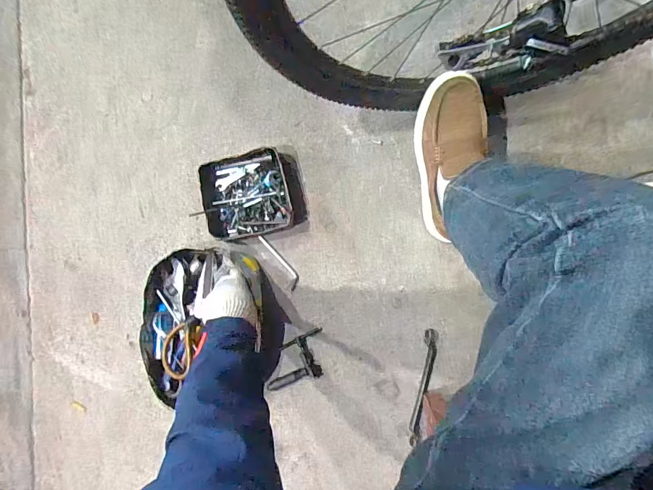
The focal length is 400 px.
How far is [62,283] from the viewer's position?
828mm

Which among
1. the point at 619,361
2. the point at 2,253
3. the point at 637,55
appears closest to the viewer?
the point at 619,361

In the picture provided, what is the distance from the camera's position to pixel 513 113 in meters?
0.747

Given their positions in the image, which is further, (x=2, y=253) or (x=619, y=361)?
(x=2, y=253)

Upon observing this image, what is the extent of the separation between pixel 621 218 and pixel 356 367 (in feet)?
1.956

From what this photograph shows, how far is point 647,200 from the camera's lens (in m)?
0.259

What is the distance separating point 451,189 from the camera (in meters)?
0.589

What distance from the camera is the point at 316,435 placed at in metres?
0.797

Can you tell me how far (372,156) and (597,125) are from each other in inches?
15.58

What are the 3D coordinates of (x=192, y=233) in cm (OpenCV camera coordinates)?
(-26.9, -2.2, 79.9)

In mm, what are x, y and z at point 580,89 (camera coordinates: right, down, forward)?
(444, -274, 731)

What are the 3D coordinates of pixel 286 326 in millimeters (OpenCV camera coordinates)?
(-79, 160, 789)

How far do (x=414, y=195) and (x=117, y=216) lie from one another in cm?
59.1

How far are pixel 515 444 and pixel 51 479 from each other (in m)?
1.010

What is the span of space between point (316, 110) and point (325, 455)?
67.2cm

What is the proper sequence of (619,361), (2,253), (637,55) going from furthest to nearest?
(2,253) > (637,55) > (619,361)

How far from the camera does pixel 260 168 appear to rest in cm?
75.8

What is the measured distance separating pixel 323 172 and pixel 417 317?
0.327 metres

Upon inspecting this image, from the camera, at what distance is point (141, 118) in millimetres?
786

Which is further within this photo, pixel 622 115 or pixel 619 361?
pixel 622 115

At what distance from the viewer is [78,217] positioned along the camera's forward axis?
81.2 cm

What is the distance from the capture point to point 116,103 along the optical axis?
2.576 feet

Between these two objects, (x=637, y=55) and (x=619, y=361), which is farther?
(x=637, y=55)
